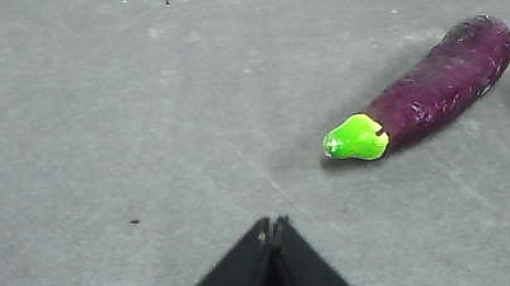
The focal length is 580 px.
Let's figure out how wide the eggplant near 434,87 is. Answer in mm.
About 35 millimetres

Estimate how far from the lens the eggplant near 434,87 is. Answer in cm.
About 31.5 centimetres

